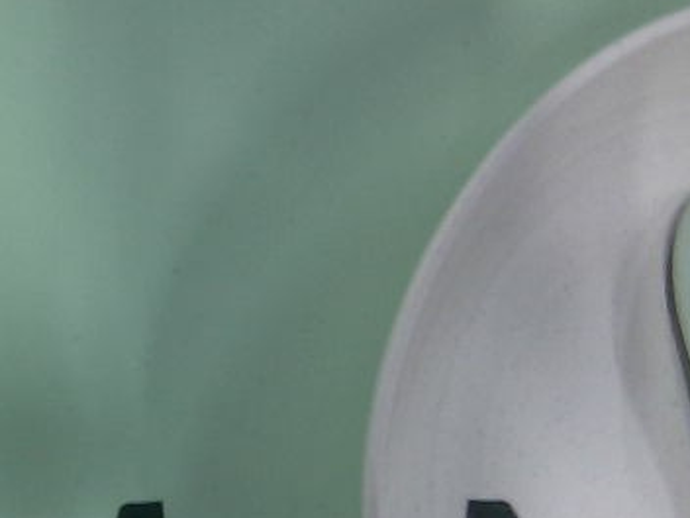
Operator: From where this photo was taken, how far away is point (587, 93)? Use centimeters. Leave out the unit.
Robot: 18.2
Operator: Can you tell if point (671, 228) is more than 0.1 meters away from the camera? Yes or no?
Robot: Yes
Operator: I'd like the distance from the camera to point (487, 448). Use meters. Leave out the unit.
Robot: 0.197
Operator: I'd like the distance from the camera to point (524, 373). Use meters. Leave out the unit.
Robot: 0.199
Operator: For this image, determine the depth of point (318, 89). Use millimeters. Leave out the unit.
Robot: 187
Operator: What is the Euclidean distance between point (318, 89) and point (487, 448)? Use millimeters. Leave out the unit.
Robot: 83
